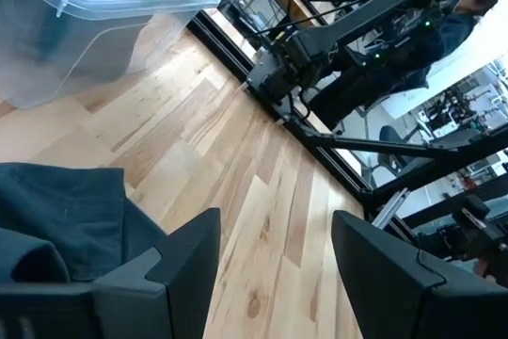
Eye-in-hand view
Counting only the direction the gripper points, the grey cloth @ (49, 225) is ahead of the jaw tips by 11.1 cm.
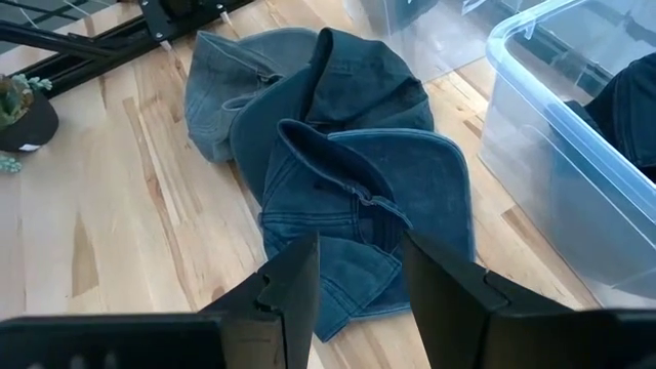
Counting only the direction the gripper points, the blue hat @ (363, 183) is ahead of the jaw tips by 20.9 cm.
